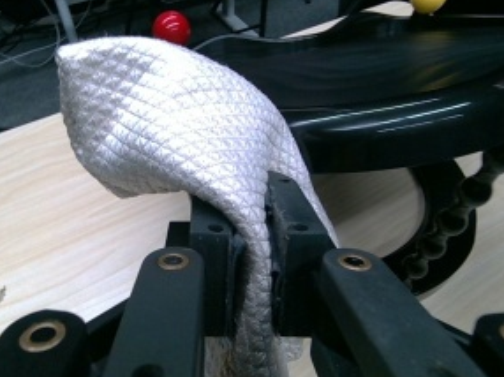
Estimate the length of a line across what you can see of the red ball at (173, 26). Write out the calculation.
Real size ≈ 2.9 cm
Edge pixels: (156, 21), (189, 31)
Size in the image = √((189 − 156)² + (31 − 21)²) = 34 px
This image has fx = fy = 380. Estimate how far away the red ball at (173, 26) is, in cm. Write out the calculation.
Depth = focal length × real size ÷ size in the image = 380 × 2.9 ÷ 34 = 32.4 cm
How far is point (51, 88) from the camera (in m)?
1.575
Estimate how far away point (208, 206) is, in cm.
9.2
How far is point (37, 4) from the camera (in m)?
1.757
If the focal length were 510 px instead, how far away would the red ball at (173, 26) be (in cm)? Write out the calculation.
Depth = focal length × real size ÷ size in the image = 510 × 2.9 ÷ 34 = 43.5 cm
